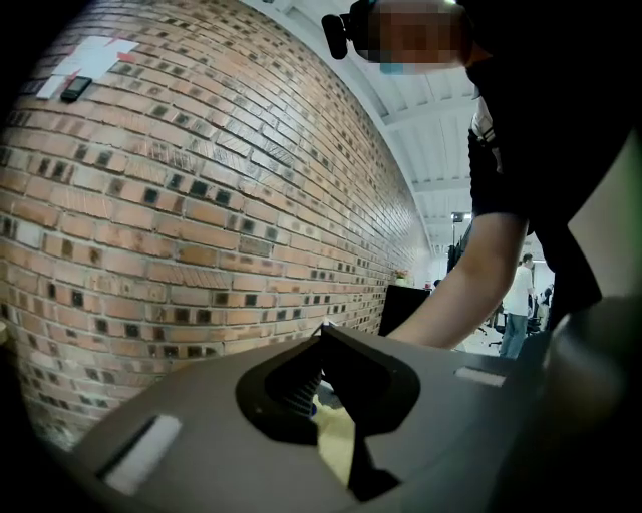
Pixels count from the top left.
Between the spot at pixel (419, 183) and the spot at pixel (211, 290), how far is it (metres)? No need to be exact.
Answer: Best guess: 3.34m.
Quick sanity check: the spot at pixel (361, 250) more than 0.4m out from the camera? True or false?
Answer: True
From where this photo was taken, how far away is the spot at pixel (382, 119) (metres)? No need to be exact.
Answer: That's 1.39m.
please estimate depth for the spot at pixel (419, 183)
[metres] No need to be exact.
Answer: The spot at pixel (419, 183) sits about 2.43m away.
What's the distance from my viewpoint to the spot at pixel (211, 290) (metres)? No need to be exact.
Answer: 0.39m from the camera.
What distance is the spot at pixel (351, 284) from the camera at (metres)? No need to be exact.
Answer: Estimated at 0.95m.
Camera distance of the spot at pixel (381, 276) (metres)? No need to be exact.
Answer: The spot at pixel (381, 276) sits about 1.35m away.
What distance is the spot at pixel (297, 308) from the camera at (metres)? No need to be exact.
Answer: Estimated at 0.64m.
